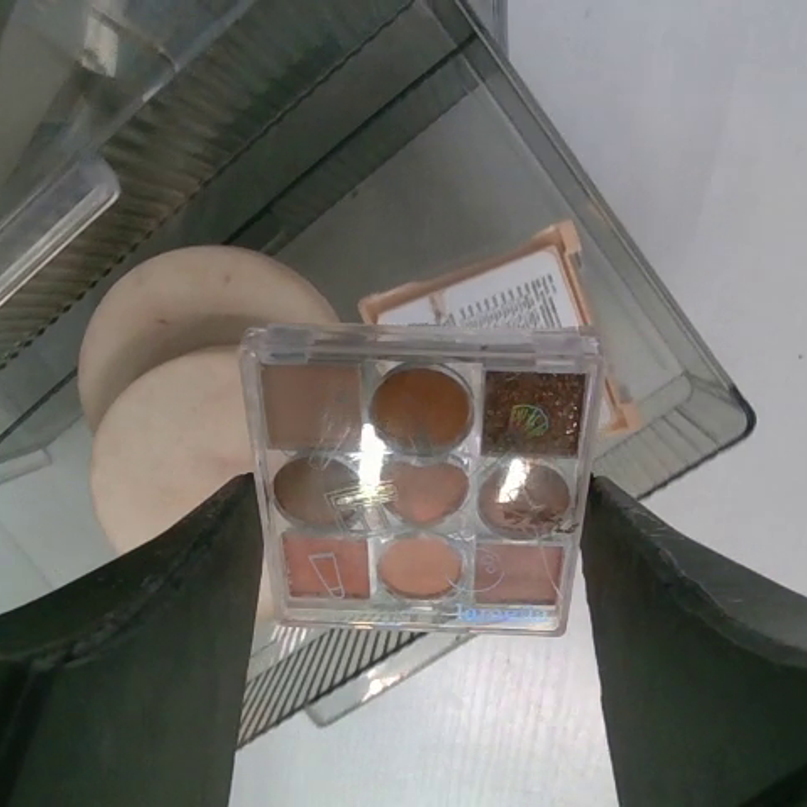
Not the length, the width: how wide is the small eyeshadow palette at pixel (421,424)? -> Something like 0.061 m.
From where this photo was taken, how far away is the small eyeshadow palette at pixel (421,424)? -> 0.129 m, roughly.
